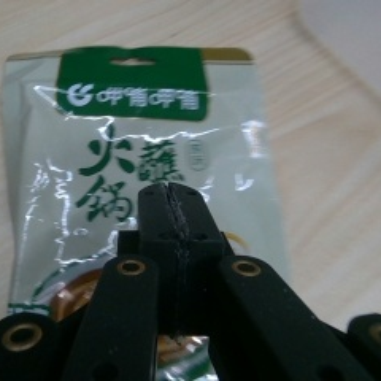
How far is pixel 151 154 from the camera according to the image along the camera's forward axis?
0.153m

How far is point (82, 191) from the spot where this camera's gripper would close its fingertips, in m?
0.047

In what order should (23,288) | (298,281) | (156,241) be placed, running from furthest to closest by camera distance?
(298,281)
(23,288)
(156,241)

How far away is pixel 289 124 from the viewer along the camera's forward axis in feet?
0.589

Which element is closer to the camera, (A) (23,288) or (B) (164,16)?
(A) (23,288)

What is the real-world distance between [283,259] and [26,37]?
17.6 centimetres

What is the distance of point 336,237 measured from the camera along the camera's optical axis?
6.37 inches

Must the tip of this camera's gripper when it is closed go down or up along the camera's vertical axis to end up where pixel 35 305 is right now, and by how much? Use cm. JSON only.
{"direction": "down", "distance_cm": 3.6}

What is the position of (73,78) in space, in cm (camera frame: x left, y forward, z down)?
(5.7, 16.2, -5.5)

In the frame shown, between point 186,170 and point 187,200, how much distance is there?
0.175 feet

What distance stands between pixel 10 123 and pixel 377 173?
0.177 metres

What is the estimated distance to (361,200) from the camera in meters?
0.170

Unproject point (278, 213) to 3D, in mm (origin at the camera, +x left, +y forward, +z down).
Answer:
(-38, 161, 10)

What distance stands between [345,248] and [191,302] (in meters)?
0.102

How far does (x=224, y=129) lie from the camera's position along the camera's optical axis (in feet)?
0.551

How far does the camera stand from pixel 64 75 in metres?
0.163

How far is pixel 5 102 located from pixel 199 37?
0.358 ft

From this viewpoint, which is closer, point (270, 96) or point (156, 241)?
point (156, 241)

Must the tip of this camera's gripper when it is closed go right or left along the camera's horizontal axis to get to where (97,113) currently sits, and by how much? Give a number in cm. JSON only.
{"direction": "left", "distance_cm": 3.5}

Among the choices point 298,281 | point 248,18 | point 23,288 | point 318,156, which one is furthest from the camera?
point 248,18

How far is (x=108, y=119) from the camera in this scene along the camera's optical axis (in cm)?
15.6

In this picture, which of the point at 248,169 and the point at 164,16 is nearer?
the point at 248,169

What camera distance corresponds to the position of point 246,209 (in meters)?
0.156

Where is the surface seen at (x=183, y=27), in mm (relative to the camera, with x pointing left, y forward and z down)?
(4, 193, -91)

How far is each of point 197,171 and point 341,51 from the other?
0.358ft

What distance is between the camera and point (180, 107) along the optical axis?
166mm

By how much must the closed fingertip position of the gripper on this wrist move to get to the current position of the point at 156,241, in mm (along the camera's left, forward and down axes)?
(0, -33, 5)
